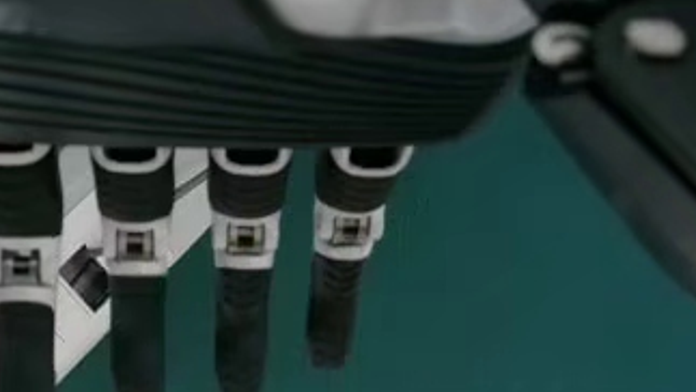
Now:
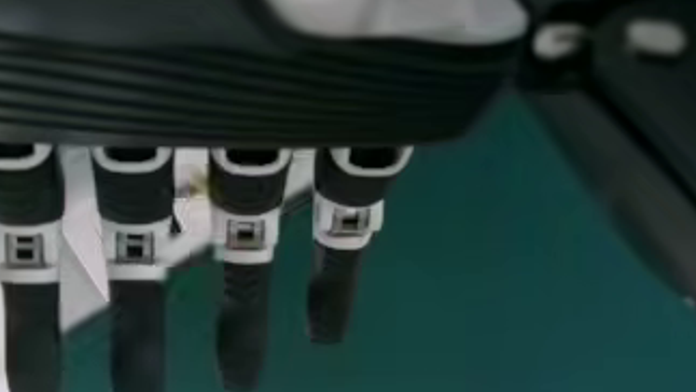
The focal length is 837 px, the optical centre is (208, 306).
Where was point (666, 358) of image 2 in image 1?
[615, 284]
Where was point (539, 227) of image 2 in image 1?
[459, 193]
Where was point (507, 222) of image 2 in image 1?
[427, 197]
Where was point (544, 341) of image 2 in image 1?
[494, 301]
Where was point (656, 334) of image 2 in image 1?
[598, 265]
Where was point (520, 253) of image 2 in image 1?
[448, 223]
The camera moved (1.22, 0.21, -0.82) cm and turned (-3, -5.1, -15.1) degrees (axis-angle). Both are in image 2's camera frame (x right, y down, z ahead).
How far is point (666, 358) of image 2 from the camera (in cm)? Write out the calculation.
Same point in image 1: (615, 284)
Lens distortion: too large to triangulate
Depth by eye ≈ 53.9 cm
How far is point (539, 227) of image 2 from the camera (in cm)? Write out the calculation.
Same point in image 1: (459, 193)
Lens distortion: too large to triangulate
Depth by eye ≈ 54.3 cm
